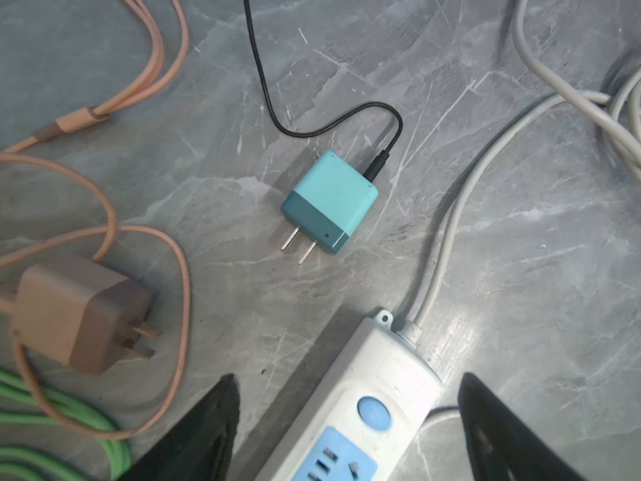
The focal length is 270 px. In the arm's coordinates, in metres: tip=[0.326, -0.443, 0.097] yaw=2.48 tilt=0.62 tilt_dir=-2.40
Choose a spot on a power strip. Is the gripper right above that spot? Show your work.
Power strip: at (390, 362)
Where the gripper would land: (337, 338)
Offset right in the image ≈ 0.028 m
Offset up in the image ≈ -0.006 m
Image right, in the arm's axes = (cos(yaw), sin(yaw)) = (cos(2.48), sin(2.48)) = (-0.789, 0.614)
Image up, in the arm's axes = (-sin(yaw), cos(yaw)) = (-0.614, -0.789)
Move = offset right * image right + offset up * image up = 0.028 * (-0.789, 0.614) + (-0.006) * (-0.614, -0.789) = (-0.018, 0.022) m
New position = tip + move = (0.326, -0.443) + (-0.018, 0.022) = (0.308, -0.421) m
Distance to move = sqrt((-0.018)^2 + 0.022^2) = 0.028 m
Lined up (within 0.02 m)? 0.028 >= 0.02, so no
